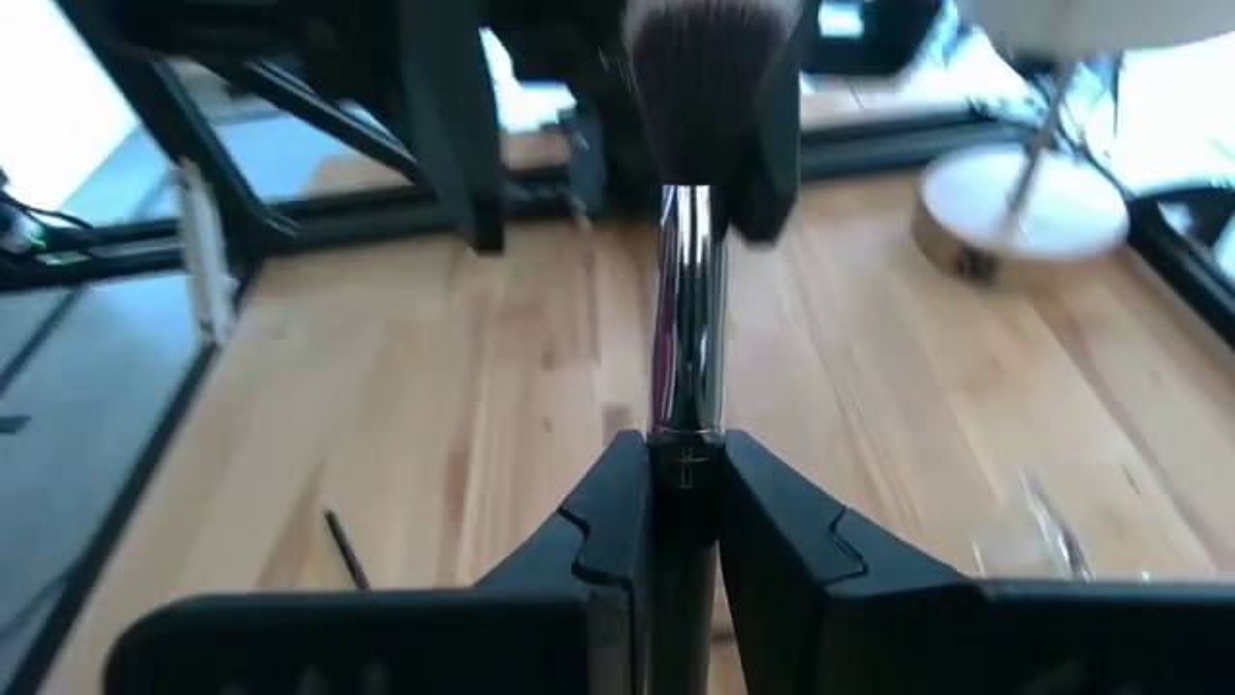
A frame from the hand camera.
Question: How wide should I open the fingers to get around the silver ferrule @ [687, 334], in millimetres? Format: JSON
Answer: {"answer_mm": 10}

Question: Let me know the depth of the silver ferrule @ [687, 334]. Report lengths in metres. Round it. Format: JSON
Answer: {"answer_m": 0.10}

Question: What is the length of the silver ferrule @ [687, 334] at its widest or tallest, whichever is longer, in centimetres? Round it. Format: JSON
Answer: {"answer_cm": 4}

